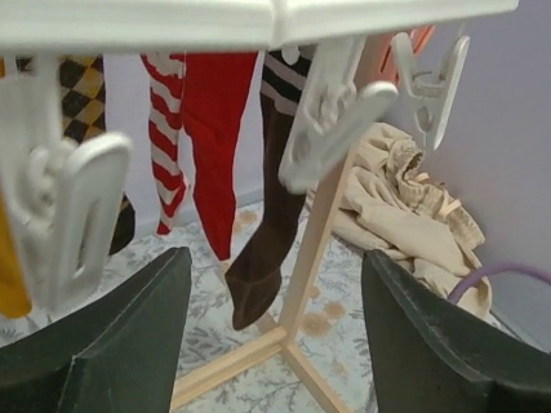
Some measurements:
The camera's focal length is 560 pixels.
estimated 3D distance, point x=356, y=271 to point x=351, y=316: 0.09 meters
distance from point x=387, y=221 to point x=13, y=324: 0.51 meters
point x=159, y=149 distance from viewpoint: 0.49 meters
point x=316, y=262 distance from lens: 0.57 meters
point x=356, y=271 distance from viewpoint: 0.80 meters
